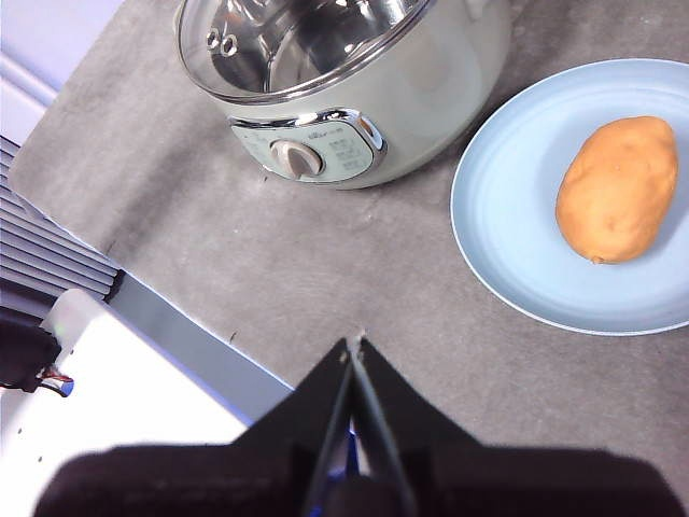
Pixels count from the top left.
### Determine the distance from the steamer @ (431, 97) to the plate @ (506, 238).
Around 0.114 metres, point to point.

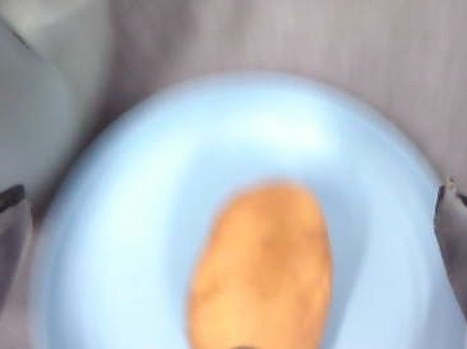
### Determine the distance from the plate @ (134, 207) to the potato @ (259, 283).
Around 0.099 metres, point to point.

